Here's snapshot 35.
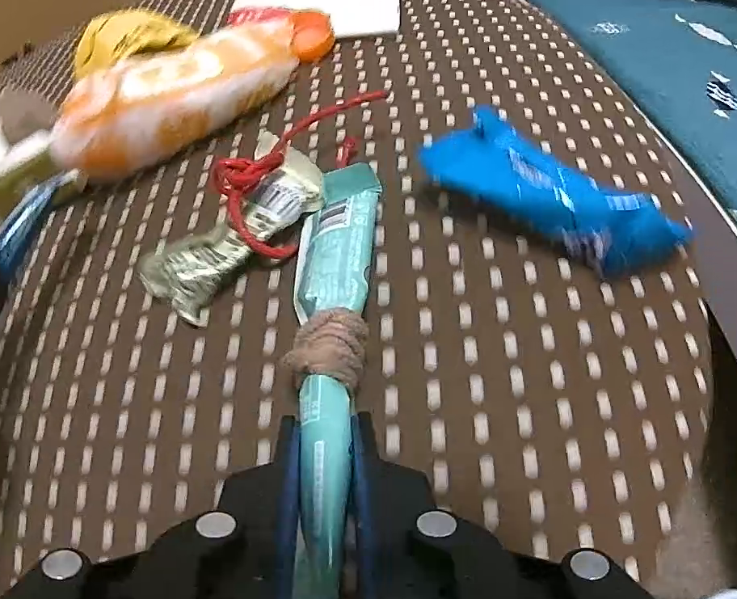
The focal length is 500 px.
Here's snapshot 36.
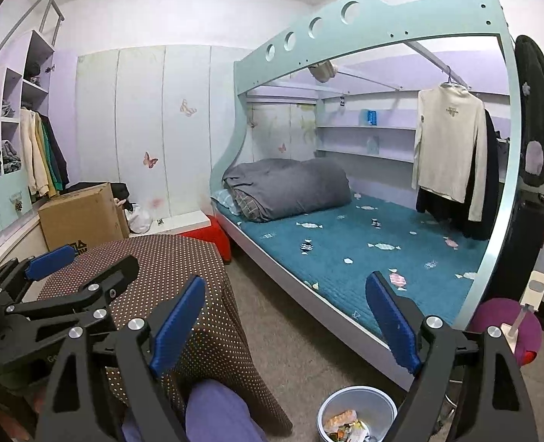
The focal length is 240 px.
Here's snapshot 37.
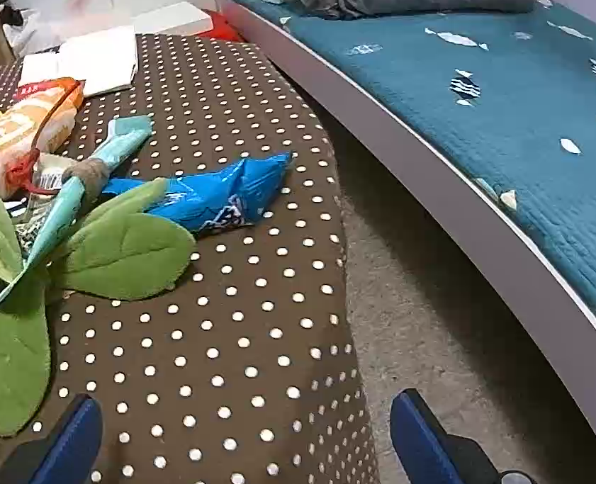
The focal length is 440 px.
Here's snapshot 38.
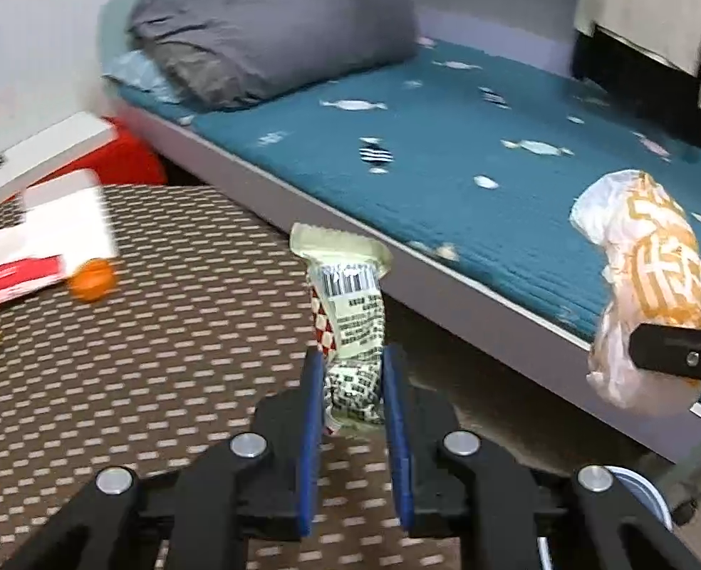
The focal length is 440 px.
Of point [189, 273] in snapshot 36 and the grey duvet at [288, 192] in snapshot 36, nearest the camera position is point [189, 273] in snapshot 36.
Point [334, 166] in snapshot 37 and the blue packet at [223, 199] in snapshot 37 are 6.7 cm apart.
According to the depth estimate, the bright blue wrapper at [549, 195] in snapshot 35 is 14.4 cm from the camera.
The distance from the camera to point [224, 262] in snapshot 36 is 190.7 cm.
